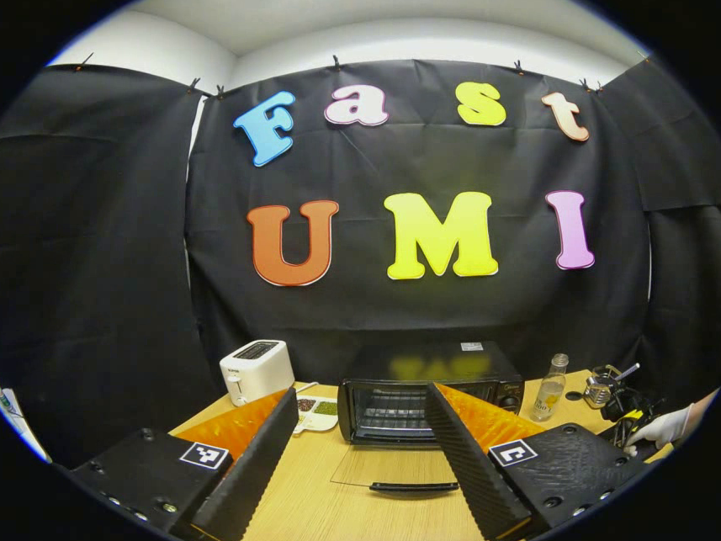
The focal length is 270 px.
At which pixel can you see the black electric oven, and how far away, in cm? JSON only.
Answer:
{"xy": [429, 363], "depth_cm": 46.9}

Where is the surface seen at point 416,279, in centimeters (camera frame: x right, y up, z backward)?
(16.2, -3.0, -77.2)

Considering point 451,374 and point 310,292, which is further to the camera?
point 310,292

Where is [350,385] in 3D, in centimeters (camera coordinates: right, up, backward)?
(-1.8, -22.3, -42.0)

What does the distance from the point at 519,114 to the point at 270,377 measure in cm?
124.6

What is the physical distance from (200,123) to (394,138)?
0.762 m

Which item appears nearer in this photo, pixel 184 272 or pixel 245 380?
pixel 245 380

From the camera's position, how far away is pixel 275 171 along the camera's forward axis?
0.837 meters

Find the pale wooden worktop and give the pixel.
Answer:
[332, 515]

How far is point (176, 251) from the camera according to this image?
0.718 meters

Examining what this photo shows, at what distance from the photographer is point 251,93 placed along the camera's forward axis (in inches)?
31.86

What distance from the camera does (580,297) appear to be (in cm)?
66.2

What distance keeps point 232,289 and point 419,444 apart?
28.96 inches

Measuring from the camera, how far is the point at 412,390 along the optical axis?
397 millimetres

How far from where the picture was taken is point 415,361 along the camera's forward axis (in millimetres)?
489

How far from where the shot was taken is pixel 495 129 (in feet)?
2.383

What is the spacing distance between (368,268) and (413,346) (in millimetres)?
311

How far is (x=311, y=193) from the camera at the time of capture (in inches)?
32.55

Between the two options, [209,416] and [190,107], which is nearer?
[209,416]
